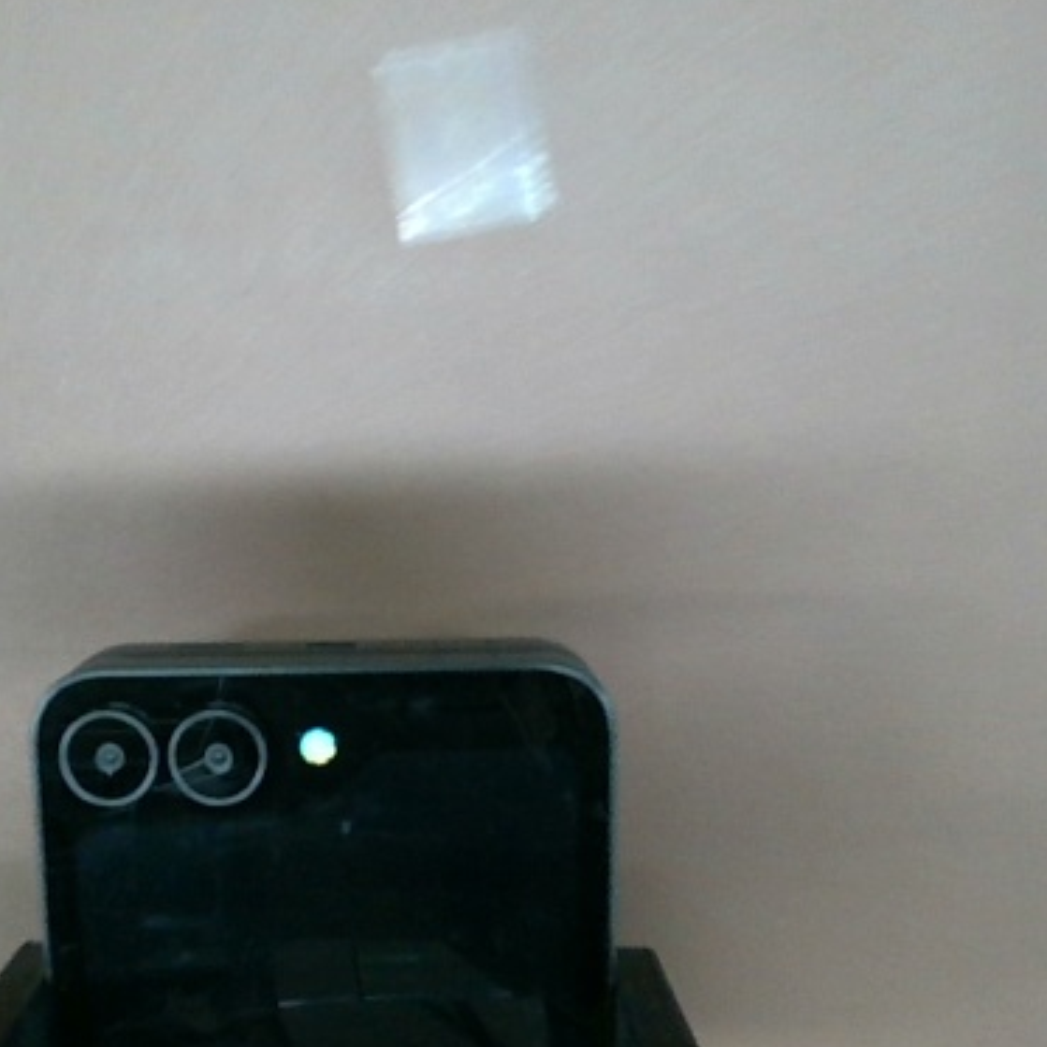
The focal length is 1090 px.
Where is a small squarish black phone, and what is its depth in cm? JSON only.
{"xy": [329, 874], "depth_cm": 13.9}
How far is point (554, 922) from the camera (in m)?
0.140
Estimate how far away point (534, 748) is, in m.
0.137
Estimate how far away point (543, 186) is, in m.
0.182
